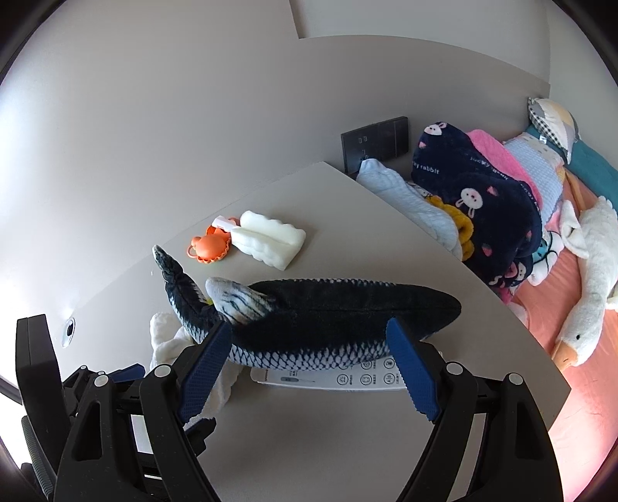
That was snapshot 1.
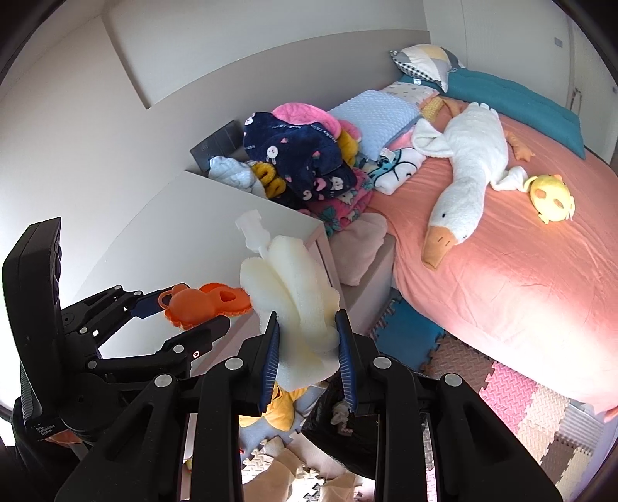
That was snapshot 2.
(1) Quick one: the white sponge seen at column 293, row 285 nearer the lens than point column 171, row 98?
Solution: yes
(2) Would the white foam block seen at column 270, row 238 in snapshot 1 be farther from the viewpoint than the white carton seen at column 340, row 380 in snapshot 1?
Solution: yes
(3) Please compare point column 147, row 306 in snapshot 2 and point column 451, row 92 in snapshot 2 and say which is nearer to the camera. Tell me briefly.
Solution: Going with point column 147, row 306 in snapshot 2.
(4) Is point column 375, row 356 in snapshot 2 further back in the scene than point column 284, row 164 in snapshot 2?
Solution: no
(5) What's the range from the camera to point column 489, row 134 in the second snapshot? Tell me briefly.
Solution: Roughly 0.569 metres.
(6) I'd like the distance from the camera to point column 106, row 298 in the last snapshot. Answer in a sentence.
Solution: It's about 0.144 metres away.
